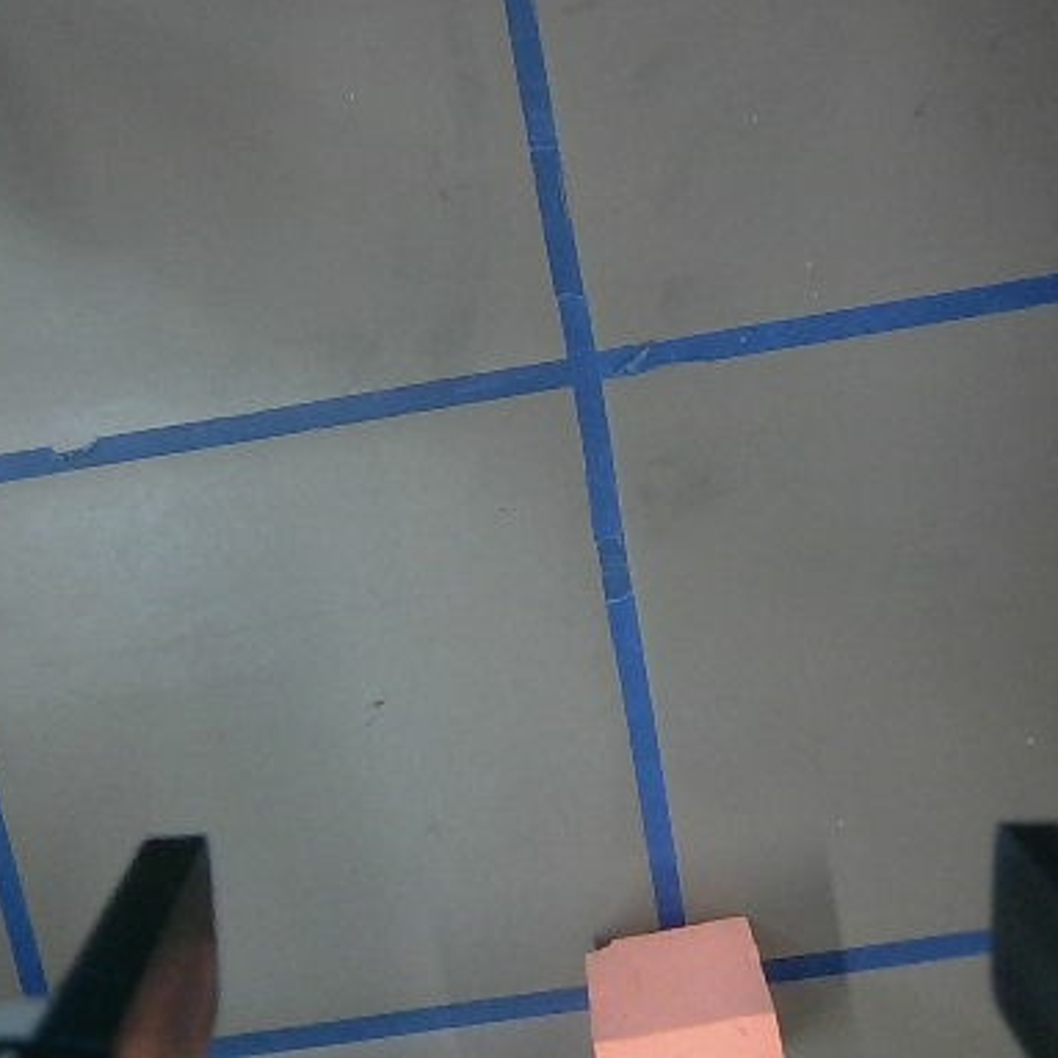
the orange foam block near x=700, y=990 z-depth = 437 millimetres.
